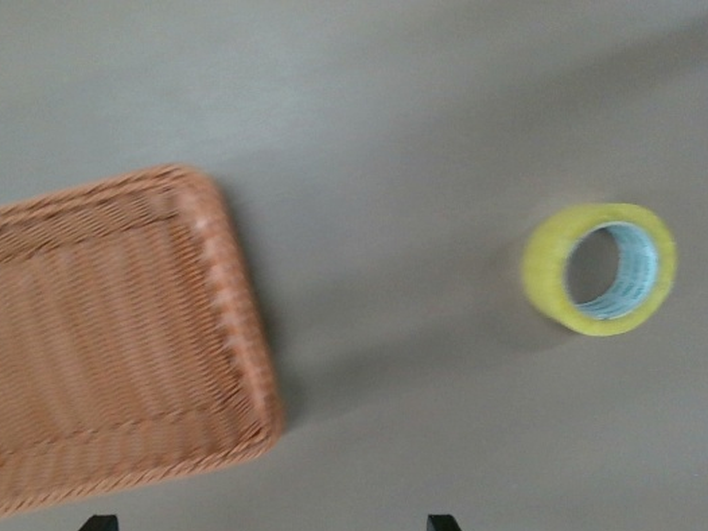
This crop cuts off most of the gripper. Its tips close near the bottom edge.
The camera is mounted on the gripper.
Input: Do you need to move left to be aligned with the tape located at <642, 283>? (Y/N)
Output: N.
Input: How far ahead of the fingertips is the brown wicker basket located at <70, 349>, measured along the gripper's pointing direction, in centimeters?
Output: Roughly 30.7 centimeters.
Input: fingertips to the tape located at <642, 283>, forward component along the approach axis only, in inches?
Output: Roughly 11.0 inches.
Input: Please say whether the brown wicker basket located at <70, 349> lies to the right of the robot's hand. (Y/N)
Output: N.
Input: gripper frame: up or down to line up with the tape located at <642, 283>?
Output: Up.
